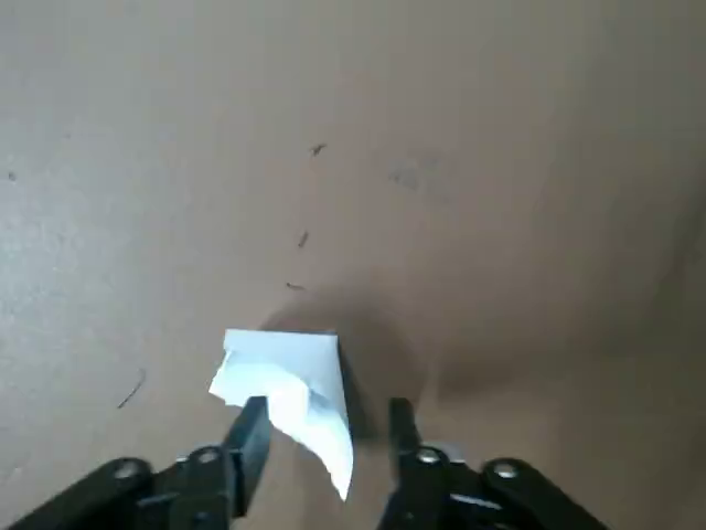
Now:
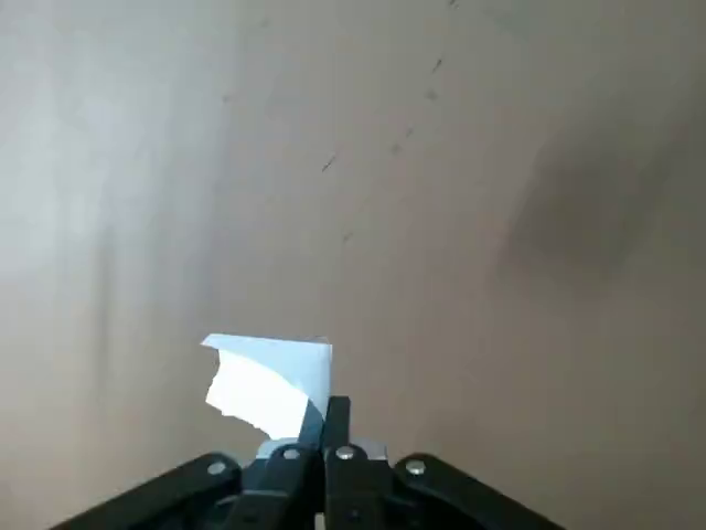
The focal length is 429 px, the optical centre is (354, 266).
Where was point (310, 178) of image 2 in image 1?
[95, 421]
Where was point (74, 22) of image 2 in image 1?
out of view
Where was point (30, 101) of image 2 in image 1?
out of view
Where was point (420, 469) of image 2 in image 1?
on the gripper
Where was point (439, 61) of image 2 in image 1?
[305, 235]
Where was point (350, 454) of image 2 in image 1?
on the gripper
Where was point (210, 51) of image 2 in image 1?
out of view
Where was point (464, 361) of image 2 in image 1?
out of view
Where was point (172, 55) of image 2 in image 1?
out of view
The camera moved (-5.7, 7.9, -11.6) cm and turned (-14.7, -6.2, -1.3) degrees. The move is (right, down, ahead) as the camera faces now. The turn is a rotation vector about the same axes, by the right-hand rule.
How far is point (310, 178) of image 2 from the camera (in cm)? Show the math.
Match in image 1: (95, 421)
Lens distortion: small
With the camera's turn undone = (95, 421) rotated by (14.7, 6.2, 1.3) degrees = (164, 295)
Parallax in x = 164 - 310 = -146 px
Pixels from centre = 164 - 354 = -190 px
Depth = (focal length * move right - pixels from centre * move ahead) / parallax = (429 * (-5.7) - (-190) * (-11.6)) / (-146) = (-2445.3 - 2204) / (-146) = -4649.3 / (-146) = 31.8 cm
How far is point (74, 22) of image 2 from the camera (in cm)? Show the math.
Match in image 1: out of view, so can't triangulate
Depth ~ 29.3 cm
